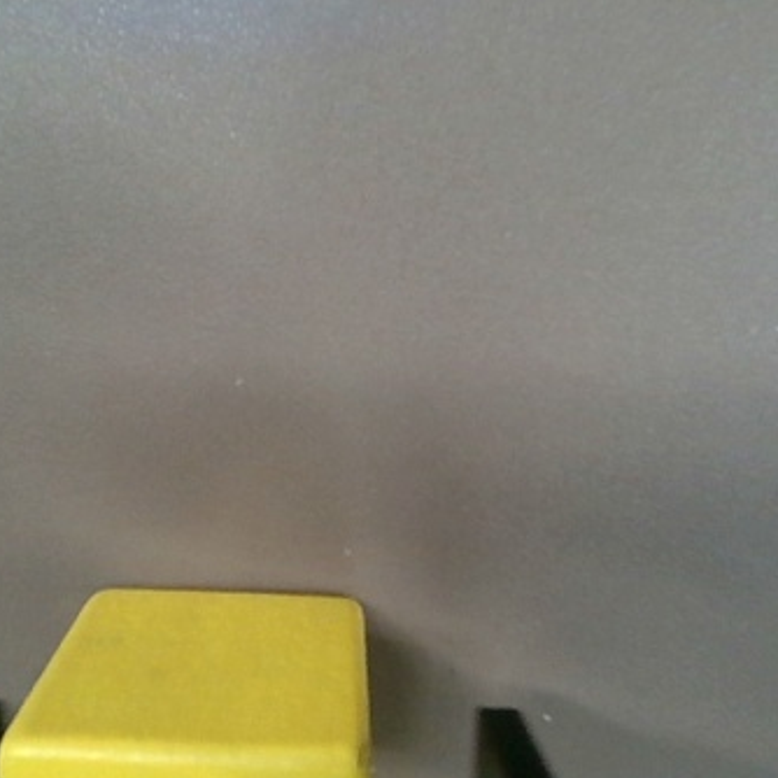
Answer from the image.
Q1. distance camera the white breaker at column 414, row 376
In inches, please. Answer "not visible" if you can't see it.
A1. not visible

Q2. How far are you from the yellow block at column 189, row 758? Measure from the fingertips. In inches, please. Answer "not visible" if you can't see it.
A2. 1.8in

